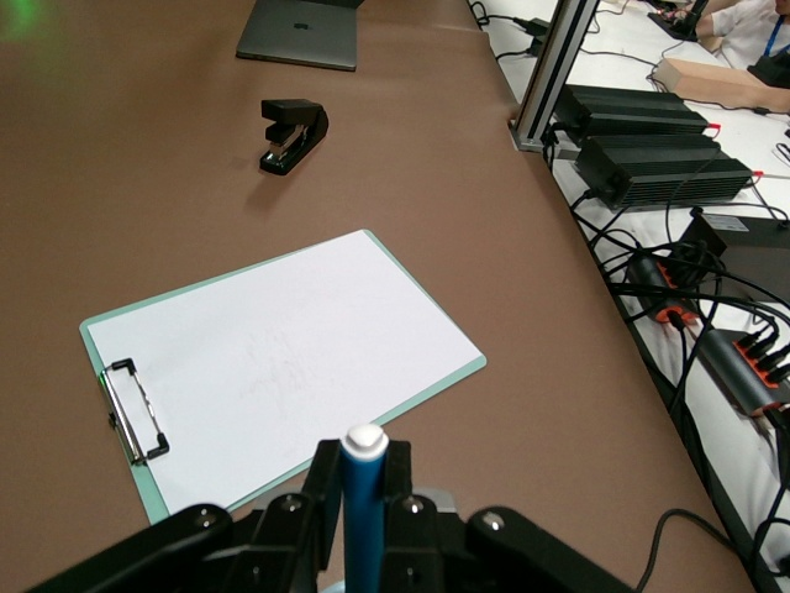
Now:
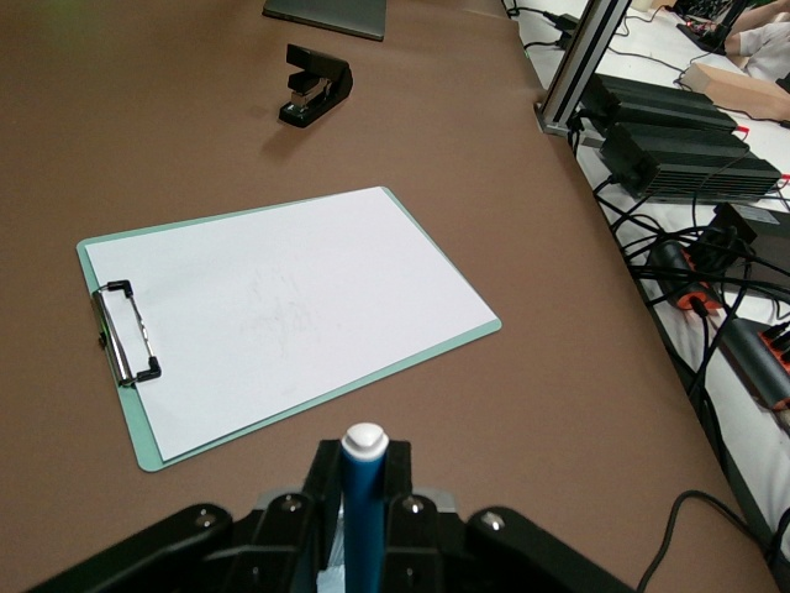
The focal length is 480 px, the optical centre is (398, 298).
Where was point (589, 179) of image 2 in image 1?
[566, 195]
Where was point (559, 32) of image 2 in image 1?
[530, 38]
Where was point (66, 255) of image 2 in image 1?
[70, 337]
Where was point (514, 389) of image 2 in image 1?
[501, 425]
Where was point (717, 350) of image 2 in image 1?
[696, 360]
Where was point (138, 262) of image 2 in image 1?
[139, 337]
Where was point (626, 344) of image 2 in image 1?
[607, 366]
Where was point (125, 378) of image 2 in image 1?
[136, 457]
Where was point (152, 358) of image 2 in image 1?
[160, 435]
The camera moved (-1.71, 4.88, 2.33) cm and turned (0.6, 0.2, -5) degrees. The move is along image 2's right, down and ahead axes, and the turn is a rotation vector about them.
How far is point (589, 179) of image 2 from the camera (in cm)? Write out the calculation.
Same point in image 1: (566, 195)
Lens distortion: small
Corrected for the turn = (566, 195) rotated by (-0.6, -0.2, 5) degrees = (572, 215)
Parallax in y = 215 - 179 = 36 px
Pixels from centre = 215 - 298 = -83 px
Depth = (focal length * move down - pixels from centre * move ahead) / parallax = (480 * 4.88 - (-83) * 2.33) / 36 = (2342.4 - (-193.39)) / 36 = 2535.79 / 36 = 70.4 cm
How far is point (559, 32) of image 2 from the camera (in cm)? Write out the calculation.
Same point in image 1: (530, 38)
Lens distortion: small
Corrected for the turn = (530, 38) rotated by (-0.6, -0.2, 5) degrees = (549, 57)
Parallax in y = 57 - 32 = 25 px
Pixels from centre = 57 - 298 = -241 px
Depth = (focal length * move down - pixels from centre * move ahead) / parallax = (480 * 4.88 - (-241) * 2.33) / 25 = (2342.4 - (-561.53)) / 25 = 2903.93 / 25 = 116.2 cm
